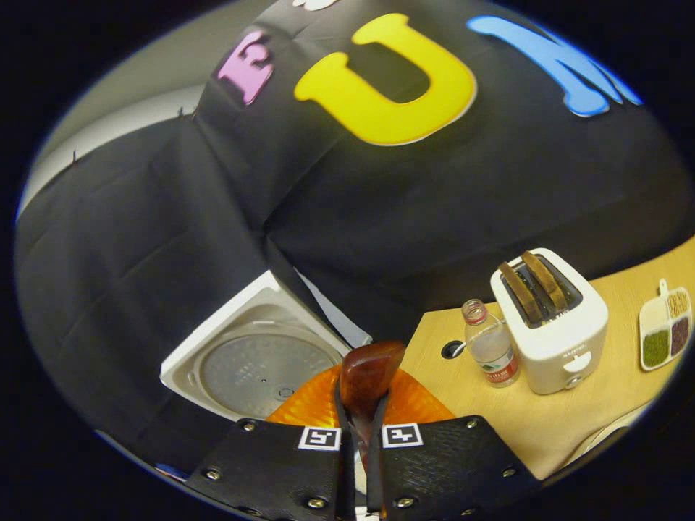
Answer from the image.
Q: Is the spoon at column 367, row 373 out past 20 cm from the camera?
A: no
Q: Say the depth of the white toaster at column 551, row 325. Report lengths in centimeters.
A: 18.0 cm
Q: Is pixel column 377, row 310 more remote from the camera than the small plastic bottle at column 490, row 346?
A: yes
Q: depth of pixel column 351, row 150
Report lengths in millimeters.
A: 439 mm
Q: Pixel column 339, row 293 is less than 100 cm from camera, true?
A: yes
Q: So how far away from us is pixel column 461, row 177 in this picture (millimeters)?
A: 355 mm
